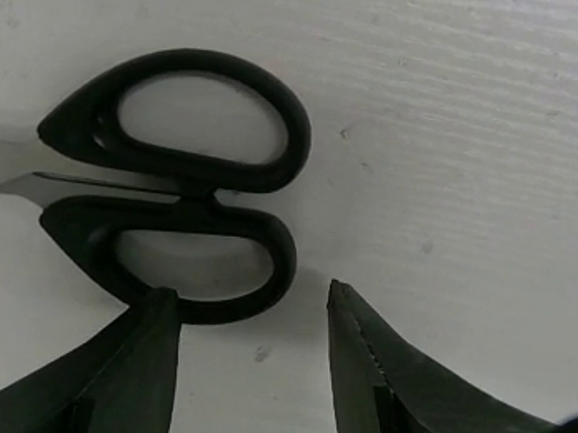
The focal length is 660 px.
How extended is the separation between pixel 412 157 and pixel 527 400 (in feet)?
0.230

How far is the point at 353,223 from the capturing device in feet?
0.512

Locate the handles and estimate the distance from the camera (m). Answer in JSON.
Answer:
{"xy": [252, 297], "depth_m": 0.160}

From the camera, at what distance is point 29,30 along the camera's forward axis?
0.148 meters

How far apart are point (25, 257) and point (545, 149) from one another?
0.421ft

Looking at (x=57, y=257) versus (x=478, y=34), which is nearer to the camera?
(x=478, y=34)

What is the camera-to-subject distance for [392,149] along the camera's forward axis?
15.0 centimetres

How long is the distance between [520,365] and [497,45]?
78mm

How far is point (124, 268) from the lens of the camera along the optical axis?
0.163m

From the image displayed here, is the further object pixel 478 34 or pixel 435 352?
pixel 435 352

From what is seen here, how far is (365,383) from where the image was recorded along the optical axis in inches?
3.51

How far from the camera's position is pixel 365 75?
145 mm

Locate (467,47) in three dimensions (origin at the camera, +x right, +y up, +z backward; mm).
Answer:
(38, 36, -141)

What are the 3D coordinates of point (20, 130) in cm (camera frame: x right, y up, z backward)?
(-6.4, 2.1, -15.6)

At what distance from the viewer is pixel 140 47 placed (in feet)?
0.483

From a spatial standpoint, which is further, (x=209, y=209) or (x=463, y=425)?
(x=209, y=209)

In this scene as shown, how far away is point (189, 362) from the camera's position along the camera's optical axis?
0.172 metres

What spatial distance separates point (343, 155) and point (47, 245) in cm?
7.8
